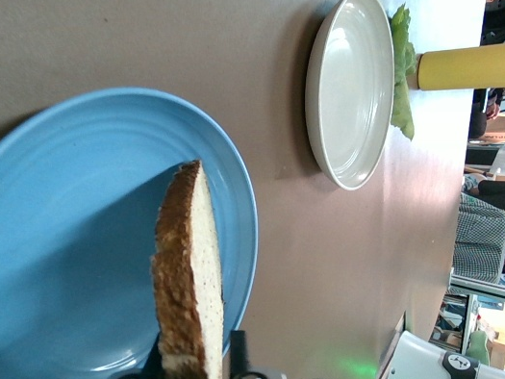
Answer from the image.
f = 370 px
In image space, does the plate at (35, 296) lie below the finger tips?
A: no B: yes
A
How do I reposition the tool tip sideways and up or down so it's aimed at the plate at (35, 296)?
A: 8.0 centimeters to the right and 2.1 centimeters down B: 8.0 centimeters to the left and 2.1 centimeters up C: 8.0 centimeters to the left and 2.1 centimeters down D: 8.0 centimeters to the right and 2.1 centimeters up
B
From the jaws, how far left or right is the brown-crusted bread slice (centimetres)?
0.2 centimeters to the left
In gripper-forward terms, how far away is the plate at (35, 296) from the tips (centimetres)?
1.2 centimeters
